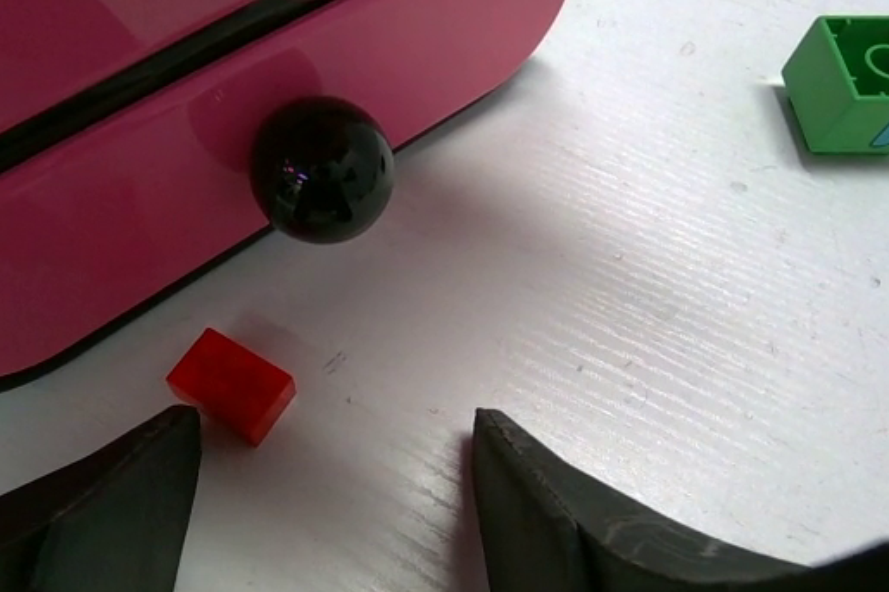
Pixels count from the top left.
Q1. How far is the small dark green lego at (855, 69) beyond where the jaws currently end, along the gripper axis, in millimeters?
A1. 91 mm.

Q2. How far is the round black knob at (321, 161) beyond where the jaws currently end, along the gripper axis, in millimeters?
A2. 30 mm.

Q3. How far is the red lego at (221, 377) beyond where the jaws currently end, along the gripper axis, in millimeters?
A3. 8 mm.

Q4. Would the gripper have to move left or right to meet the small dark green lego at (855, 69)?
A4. Right.

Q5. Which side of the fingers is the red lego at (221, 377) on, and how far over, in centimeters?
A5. Left: 2.5 cm.

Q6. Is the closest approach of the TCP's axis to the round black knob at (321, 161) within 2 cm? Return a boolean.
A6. False

